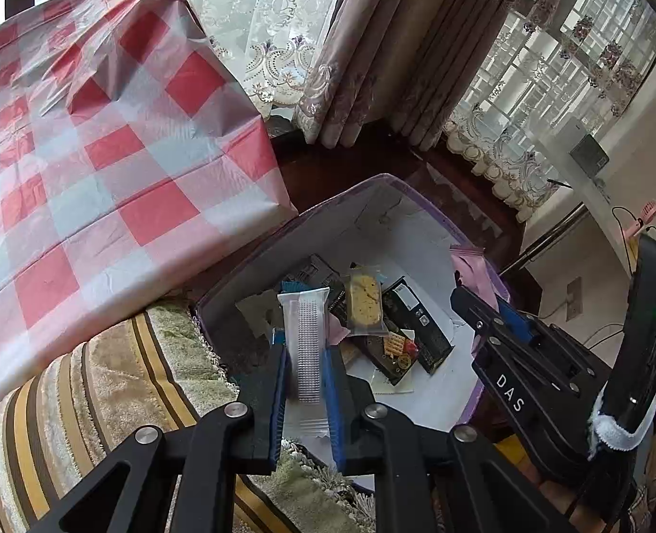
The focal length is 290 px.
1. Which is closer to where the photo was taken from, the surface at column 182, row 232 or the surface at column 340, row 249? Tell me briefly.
I'd say the surface at column 182, row 232.
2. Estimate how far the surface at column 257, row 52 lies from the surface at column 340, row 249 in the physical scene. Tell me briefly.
They're about 33.3 inches apart.
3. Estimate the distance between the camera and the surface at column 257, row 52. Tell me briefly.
31.5 inches from the camera.
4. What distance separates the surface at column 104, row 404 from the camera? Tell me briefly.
Roughly 3.7 inches.
